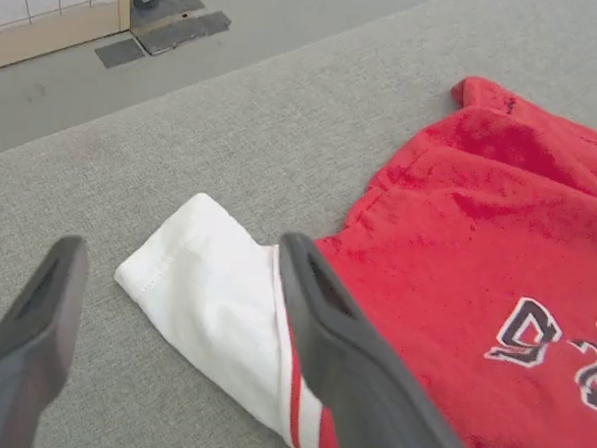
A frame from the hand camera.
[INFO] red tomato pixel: can't see any red tomato
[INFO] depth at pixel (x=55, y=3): 67.1 cm
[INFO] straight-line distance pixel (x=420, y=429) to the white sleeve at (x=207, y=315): 15.5 cm
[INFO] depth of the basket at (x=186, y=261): basket not found
